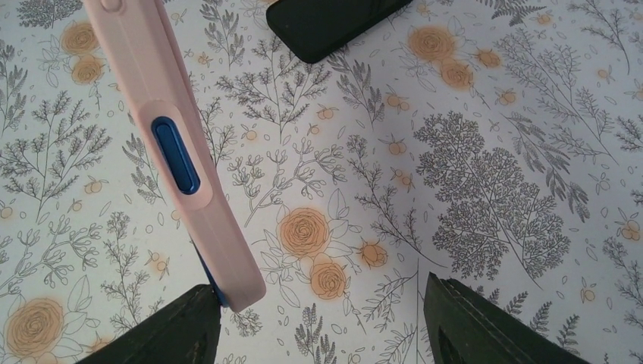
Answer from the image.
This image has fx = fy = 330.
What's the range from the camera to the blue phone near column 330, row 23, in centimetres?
31.0 centimetres
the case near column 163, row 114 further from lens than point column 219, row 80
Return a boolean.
false
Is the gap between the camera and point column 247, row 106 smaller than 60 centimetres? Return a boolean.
true
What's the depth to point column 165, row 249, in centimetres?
25.0 centimetres
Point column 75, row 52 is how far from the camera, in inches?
12.2 inches
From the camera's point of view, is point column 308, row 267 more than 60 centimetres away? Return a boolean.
false
